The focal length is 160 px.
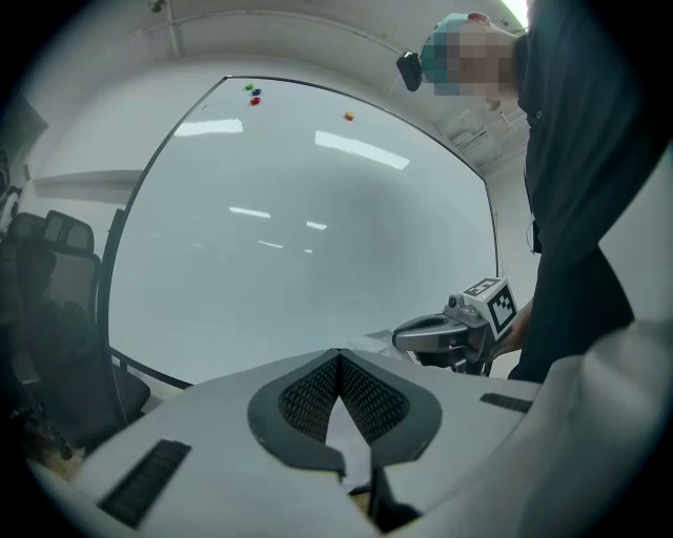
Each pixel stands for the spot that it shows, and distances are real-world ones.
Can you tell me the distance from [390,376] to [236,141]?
0.486 metres

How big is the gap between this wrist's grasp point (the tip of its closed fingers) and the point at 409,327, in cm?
16.1

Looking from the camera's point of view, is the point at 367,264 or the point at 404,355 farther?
the point at 367,264

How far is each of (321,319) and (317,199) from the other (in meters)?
0.242

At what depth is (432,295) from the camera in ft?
1.211

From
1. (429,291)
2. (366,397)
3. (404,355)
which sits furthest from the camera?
(429,291)

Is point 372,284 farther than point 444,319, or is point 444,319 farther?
point 372,284

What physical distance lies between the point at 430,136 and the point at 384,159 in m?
0.353

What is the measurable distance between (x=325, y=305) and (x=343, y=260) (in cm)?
9.4

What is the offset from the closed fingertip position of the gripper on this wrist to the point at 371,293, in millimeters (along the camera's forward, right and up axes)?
(212, 64, 0)

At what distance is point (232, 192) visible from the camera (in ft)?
0.889

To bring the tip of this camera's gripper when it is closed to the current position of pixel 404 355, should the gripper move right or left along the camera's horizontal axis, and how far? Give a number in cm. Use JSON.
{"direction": "right", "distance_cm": 8.8}

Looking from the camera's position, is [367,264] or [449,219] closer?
[367,264]

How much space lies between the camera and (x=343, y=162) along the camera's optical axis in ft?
1.101

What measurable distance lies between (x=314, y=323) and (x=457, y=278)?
42.5 centimetres

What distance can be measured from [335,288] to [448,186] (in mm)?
516

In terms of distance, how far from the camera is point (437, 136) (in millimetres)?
1343

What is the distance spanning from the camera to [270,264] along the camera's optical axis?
0.276 meters

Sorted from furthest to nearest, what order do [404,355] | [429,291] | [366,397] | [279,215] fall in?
[429,291] > [279,215] > [404,355] > [366,397]

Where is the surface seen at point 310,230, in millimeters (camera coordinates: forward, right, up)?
(298, -50, 73)

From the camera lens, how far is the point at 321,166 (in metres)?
0.320

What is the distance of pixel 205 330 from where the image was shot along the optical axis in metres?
0.235

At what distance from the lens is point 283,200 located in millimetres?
295

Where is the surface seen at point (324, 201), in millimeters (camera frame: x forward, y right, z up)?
(312, -26, 139)

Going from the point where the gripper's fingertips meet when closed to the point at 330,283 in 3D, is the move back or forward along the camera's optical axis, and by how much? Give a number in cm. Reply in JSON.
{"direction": "forward", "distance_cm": 19.1}

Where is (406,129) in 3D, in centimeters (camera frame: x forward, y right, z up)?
(42.7, 24.5, 48.9)

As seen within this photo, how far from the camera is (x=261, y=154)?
0.290m
